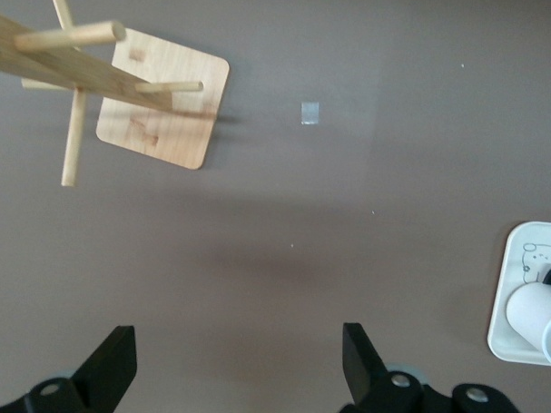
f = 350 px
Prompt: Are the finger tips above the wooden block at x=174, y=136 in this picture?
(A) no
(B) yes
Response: A

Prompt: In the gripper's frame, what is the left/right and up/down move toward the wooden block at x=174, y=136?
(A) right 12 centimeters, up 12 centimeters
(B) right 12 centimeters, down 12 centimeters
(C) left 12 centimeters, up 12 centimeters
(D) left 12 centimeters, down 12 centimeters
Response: C

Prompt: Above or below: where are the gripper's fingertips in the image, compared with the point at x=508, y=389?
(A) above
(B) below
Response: A

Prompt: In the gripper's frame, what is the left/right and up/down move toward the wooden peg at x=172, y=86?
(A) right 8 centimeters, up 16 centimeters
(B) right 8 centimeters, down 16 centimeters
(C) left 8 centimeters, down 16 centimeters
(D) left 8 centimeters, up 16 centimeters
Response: D

